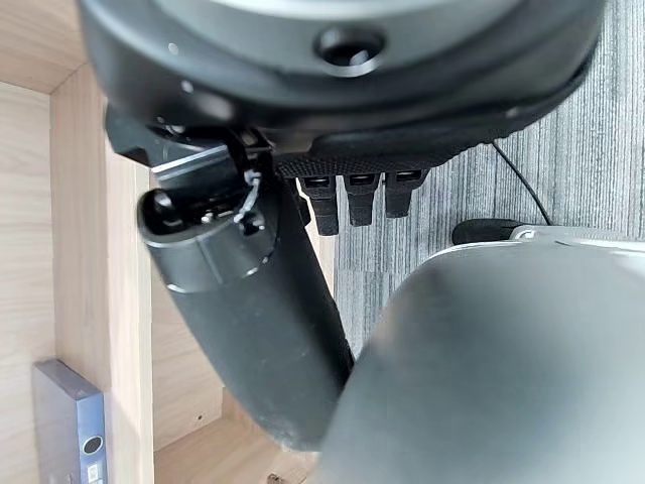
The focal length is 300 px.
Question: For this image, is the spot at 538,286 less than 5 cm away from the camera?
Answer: No

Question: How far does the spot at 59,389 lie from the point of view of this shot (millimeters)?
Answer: 460 mm

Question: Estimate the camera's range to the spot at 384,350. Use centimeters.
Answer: 8.9 cm

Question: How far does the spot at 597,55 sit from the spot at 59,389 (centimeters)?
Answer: 98.7 cm

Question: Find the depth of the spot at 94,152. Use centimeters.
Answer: 43.7 cm

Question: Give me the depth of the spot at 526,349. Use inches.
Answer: 3.3 in

